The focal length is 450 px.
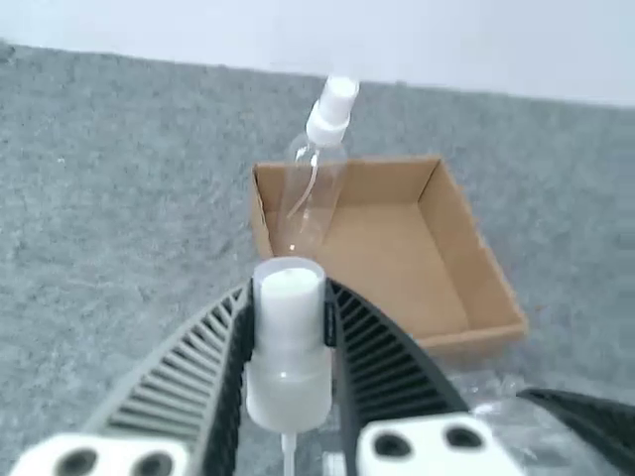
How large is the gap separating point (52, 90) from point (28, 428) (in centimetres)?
34.7

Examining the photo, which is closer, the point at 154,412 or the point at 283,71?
the point at 154,412

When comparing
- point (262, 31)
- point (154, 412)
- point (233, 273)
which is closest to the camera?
point (154, 412)

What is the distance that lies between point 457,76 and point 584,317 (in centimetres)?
35.2

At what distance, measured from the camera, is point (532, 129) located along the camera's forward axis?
593 millimetres

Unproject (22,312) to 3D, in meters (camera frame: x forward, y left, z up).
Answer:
(0.339, 0.222, -0.053)

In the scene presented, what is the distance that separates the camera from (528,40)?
57.8 cm

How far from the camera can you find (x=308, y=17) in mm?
528

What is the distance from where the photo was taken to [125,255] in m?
0.376

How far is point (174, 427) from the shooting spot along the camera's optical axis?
0.263ft

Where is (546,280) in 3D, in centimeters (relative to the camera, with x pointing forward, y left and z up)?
(46.8, -24.0, -3.9)

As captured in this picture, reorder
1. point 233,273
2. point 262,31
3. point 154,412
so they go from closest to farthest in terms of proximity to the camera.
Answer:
point 154,412
point 233,273
point 262,31

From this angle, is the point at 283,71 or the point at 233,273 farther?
the point at 283,71

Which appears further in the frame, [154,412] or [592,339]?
[592,339]

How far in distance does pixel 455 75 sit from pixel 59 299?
54.4 cm

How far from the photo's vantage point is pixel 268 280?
0.406ft

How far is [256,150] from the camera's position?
0.476m

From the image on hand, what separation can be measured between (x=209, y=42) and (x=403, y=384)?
54.1cm

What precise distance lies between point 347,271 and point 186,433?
1.160 ft

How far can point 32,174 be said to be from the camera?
40.9cm

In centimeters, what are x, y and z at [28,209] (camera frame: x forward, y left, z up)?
(38.8, 24.8, 2.8)

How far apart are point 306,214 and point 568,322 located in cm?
28.1

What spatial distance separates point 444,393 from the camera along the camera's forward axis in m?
0.087
